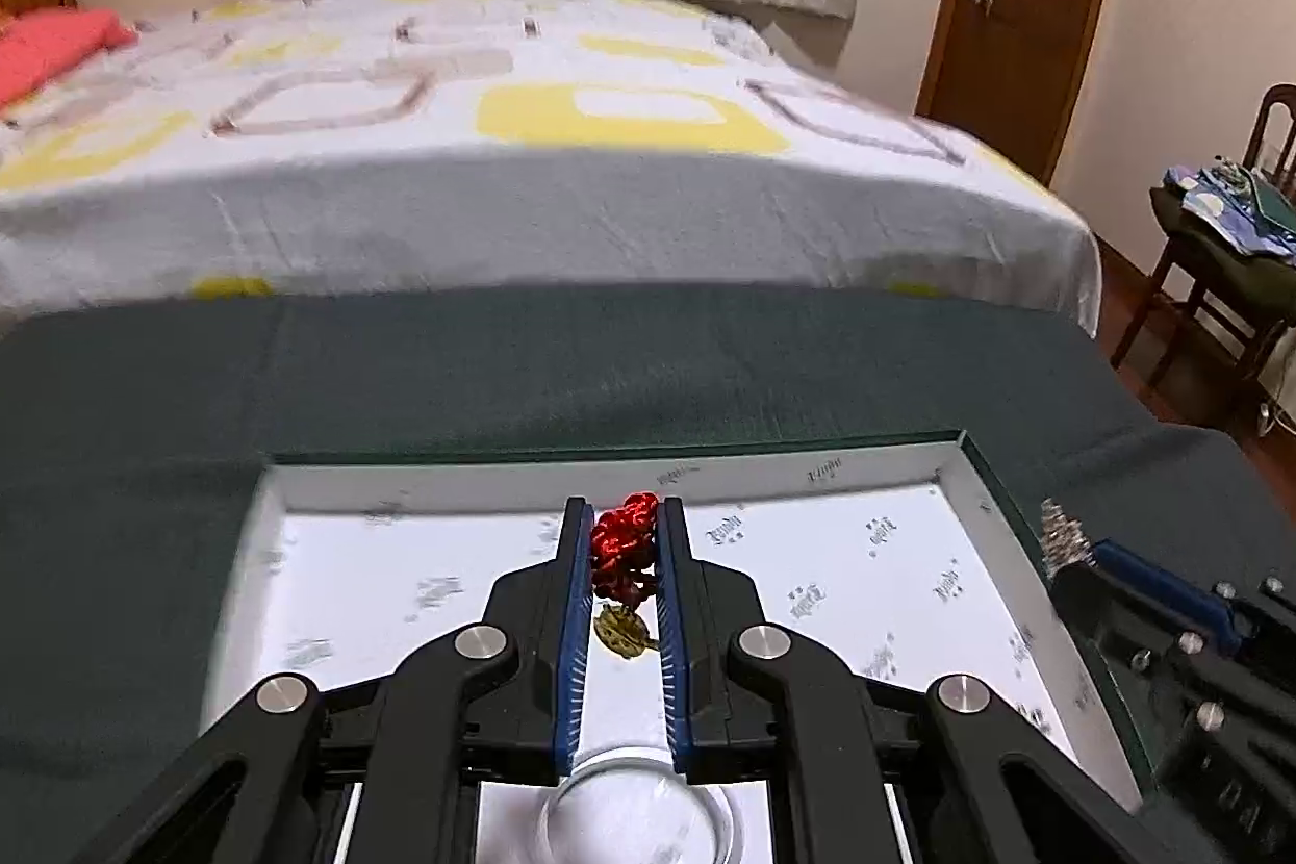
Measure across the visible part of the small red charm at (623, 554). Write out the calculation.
Real size ≈ 2.0 cm
Opposite edges: (623, 604), (624, 502)
Size in the image = sqrt((624 - 623)^2 + (604 - 502)^2) = 102 px
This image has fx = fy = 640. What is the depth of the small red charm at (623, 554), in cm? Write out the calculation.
Distance from the camera = focal length * real size / size in the image = 640 * 2.0 / 102 = 12.5 cm
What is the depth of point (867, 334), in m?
0.45
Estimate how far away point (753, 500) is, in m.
0.29
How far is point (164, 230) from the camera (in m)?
0.40
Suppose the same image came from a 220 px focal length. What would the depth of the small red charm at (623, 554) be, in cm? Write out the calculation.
Distance from the camera = focal length * real size / size in the image = 220 * 2.0 / 102 = 4.3 cm
